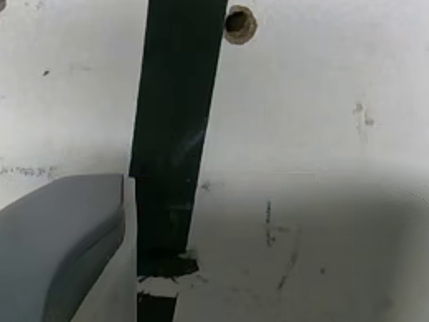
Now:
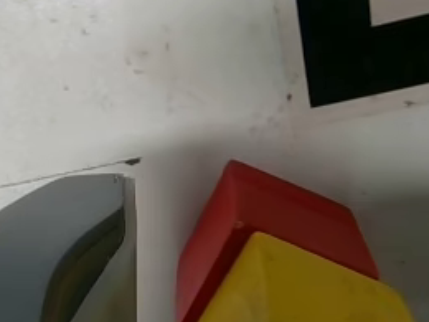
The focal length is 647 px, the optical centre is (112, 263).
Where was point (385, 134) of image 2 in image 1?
out of view
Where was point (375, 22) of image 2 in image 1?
out of view
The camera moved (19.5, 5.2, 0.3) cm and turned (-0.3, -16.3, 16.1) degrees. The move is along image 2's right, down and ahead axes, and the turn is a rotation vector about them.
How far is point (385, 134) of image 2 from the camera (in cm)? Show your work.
Match in image 1: out of view, so can't triangulate
Depth ~ 17.1 cm
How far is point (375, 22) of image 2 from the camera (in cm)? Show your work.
Match in image 1: out of view, so can't triangulate
Depth ~ 15.7 cm
